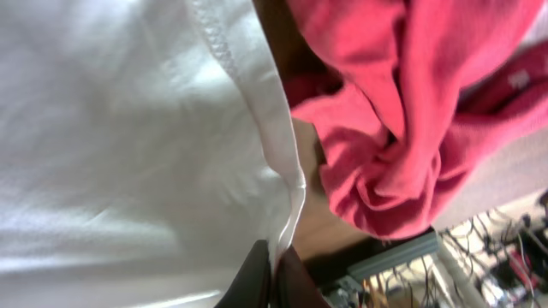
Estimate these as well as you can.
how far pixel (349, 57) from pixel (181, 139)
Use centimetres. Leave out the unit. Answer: 10.3
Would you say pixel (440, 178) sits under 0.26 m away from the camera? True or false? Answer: true
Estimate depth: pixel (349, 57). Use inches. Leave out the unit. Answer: 4.3
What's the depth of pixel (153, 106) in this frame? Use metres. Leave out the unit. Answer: 0.147
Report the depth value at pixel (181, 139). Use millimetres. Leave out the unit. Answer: 162
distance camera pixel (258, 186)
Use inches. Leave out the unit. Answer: 7.1
